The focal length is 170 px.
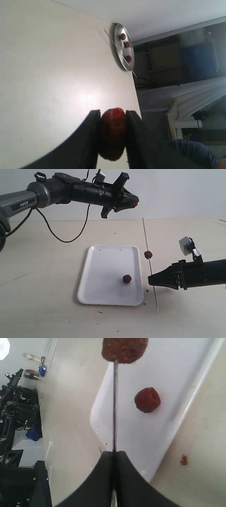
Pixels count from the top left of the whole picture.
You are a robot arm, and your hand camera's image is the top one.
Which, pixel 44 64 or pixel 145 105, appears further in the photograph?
pixel 145 105

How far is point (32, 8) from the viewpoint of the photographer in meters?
0.333

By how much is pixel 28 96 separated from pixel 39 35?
12.1cm

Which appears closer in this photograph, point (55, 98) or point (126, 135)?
point (126, 135)

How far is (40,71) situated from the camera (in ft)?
1.064

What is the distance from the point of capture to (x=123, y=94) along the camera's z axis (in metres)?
0.663

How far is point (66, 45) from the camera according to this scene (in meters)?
0.406

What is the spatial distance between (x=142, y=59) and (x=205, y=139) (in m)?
1.734

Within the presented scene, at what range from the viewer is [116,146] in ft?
0.328

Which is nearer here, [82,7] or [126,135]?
[126,135]

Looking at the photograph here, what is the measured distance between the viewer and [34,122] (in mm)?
293

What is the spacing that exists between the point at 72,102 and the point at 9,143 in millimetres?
152

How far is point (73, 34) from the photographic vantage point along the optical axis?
17.24 inches

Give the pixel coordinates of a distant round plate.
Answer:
(123, 53)

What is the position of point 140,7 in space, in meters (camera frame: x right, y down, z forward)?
(0.094, -0.238, 0.599)

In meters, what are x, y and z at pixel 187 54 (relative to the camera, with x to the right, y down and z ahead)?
(1.334, -0.393, 3.090)

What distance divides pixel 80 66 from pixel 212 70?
2.986 metres

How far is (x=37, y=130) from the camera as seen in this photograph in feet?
0.970
